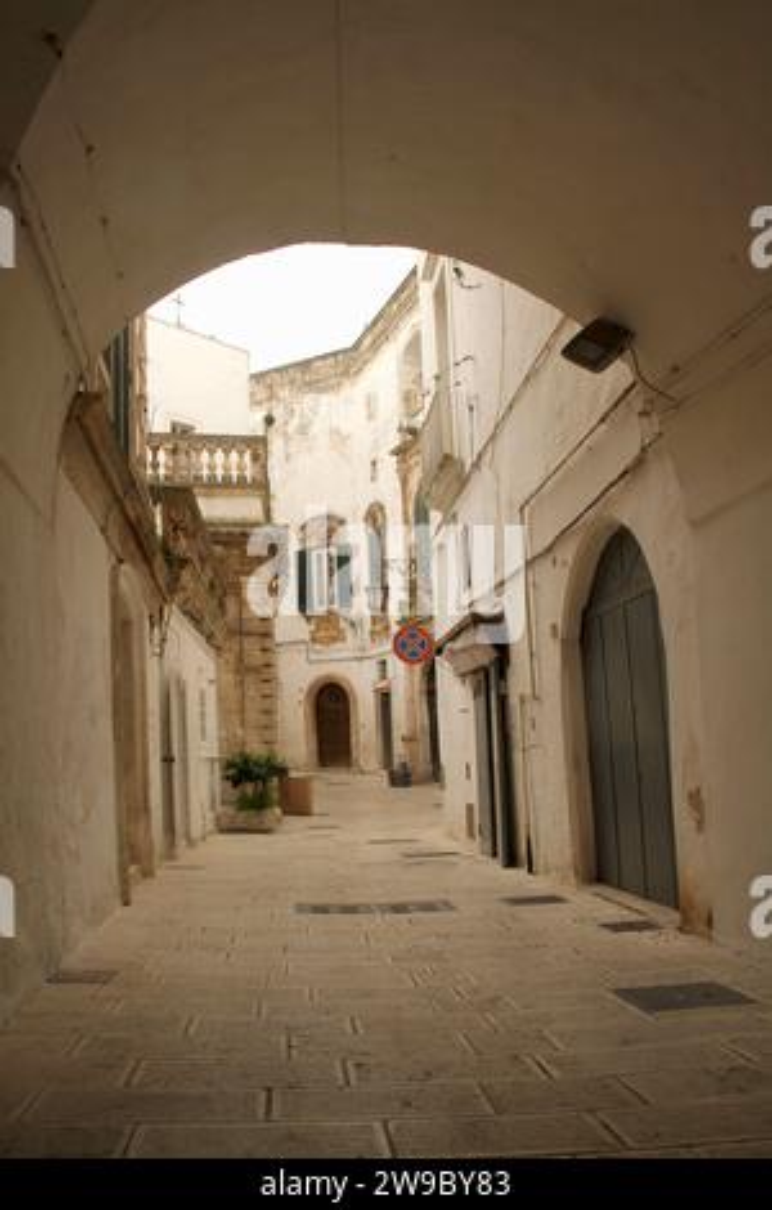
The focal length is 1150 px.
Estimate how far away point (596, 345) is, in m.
6.354
